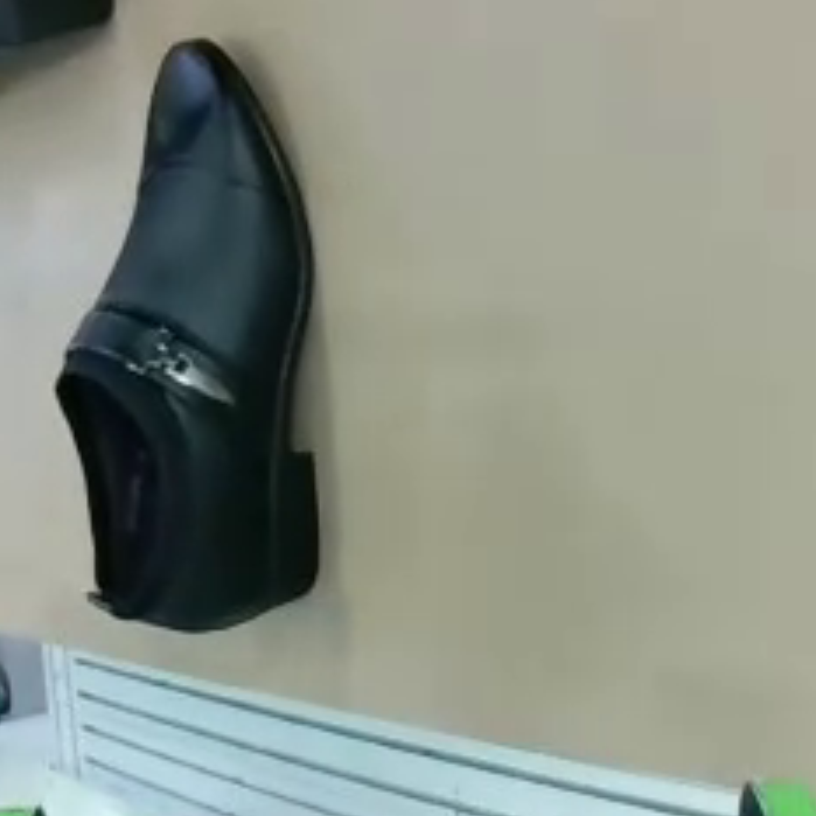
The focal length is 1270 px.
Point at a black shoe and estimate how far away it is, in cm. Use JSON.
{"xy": [176, 383], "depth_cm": 54.1}
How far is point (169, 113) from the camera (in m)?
0.585
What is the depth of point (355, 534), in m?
0.569
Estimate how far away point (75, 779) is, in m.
1.108
